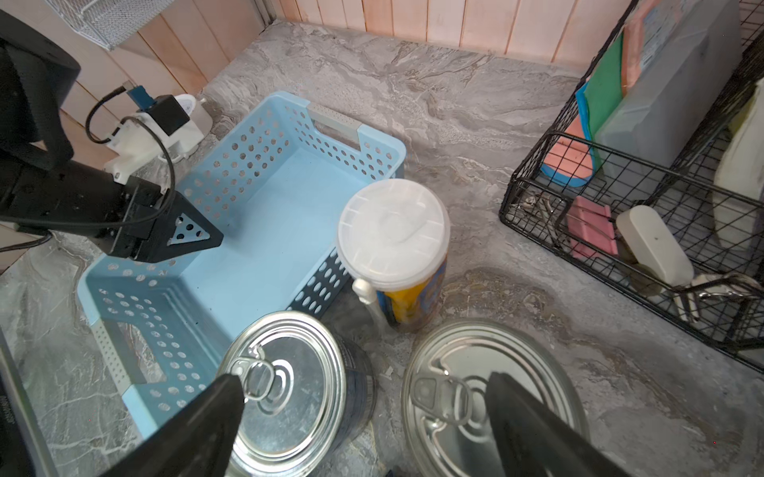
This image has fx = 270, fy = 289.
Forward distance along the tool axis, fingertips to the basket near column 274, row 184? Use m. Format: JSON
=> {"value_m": 0.315}
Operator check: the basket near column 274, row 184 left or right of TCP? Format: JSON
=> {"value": "left"}
